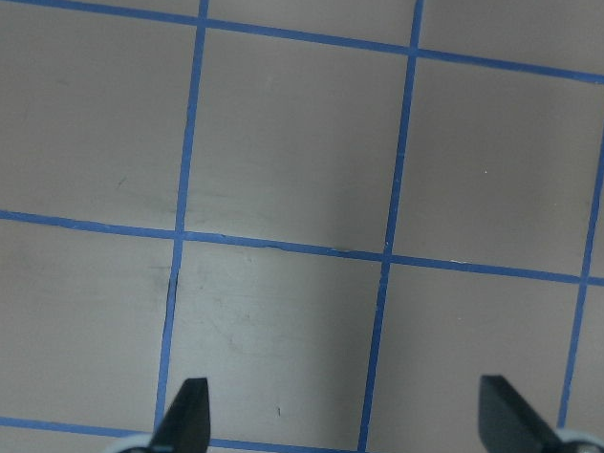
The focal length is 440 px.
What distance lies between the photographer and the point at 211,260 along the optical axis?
51.1 centimetres

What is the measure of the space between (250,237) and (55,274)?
22.5cm

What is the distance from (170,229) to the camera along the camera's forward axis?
50.7cm

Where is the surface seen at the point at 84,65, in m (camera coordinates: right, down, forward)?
(-0.242, -0.180, 0.494)

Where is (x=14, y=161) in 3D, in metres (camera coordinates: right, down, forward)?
(-0.321, -0.073, 0.497)

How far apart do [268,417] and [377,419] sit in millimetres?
130

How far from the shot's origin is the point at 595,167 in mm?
520

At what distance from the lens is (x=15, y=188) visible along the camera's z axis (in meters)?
0.50

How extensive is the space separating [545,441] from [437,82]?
466 millimetres

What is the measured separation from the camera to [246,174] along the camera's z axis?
507 millimetres

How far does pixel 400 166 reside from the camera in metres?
0.51

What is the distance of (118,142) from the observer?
0.50 metres

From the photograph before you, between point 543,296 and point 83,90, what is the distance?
584mm

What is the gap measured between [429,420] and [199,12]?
545 millimetres

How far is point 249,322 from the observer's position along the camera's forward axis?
0.52 metres

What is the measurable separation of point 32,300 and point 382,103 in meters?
0.46

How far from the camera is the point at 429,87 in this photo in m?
0.51

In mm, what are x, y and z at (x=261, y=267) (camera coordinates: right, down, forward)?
(-47, 47, 513)
